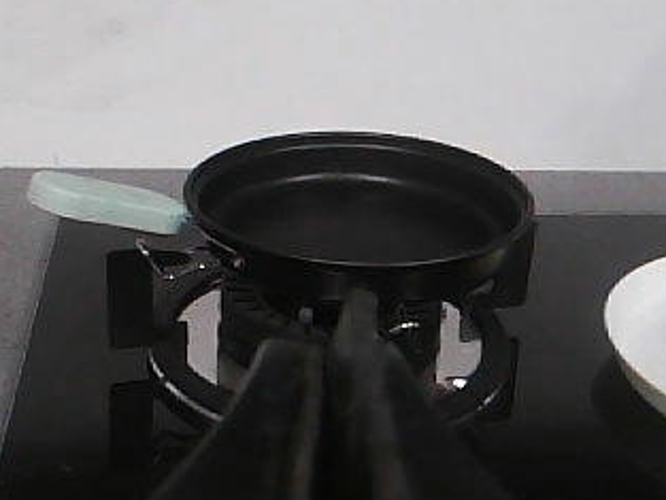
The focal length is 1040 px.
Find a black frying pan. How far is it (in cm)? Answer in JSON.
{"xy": [318, 213], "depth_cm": 54.0}
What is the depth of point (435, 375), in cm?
49.1
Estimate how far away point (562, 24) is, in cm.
76.7
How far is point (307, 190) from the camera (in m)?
0.554
